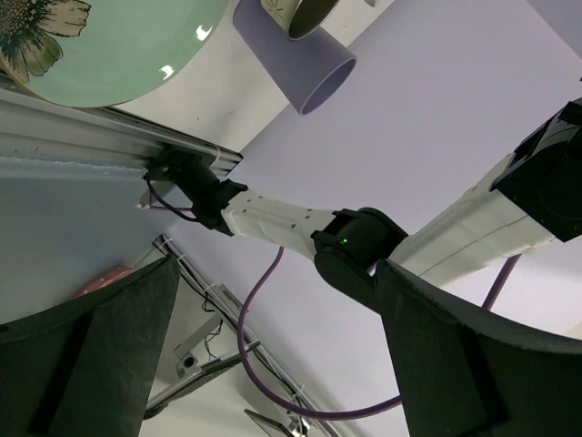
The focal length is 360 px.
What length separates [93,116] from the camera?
1.146 ft

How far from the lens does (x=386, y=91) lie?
83.8cm

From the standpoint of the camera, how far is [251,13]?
37.7 cm

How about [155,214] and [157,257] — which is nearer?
[155,214]

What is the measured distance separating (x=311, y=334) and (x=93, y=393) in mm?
887

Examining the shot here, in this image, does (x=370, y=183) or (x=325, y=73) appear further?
(x=370, y=183)

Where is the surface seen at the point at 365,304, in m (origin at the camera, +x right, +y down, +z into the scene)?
(0.089, 0.098, 0.418)

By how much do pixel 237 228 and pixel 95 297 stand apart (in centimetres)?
47.5

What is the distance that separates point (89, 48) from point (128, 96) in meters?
0.061

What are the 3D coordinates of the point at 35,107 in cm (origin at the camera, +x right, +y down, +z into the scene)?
(-20.9, -9.3, 28.9)

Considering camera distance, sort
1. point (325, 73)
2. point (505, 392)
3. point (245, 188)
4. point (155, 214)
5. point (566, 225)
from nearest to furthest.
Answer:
1. point (505, 392)
2. point (566, 225)
3. point (325, 73)
4. point (245, 188)
5. point (155, 214)

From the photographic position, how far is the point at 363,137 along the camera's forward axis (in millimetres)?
855

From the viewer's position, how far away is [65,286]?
695 mm

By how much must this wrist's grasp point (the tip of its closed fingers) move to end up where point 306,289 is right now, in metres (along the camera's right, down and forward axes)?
(0.050, 0.158, 0.769)

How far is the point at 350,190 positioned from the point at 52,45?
0.702 meters

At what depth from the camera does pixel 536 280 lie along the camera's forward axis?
0.856 m

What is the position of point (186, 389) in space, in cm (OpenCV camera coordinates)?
(-24.2, 39.6, 83.2)

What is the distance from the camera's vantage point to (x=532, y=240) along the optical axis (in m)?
0.250

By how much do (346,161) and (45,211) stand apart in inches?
24.84

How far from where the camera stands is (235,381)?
3.375 ft

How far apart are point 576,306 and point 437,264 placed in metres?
0.777

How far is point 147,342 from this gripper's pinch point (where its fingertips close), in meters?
0.057

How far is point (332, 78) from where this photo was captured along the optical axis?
0.419m

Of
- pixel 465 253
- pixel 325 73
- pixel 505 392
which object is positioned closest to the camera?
pixel 505 392

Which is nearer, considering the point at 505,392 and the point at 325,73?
the point at 505,392

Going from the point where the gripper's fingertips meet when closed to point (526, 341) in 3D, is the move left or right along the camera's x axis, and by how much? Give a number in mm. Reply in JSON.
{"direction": "right", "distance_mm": 49}

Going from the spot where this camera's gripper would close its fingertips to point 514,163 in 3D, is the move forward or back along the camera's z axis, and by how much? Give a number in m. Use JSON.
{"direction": "forward", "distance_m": 0.096}
